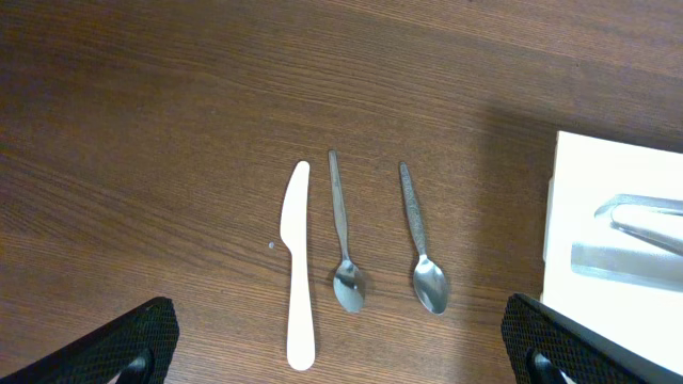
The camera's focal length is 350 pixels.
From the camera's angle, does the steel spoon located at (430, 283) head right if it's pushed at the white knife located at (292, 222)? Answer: no
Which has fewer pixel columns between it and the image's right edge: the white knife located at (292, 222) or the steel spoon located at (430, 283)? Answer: the steel spoon
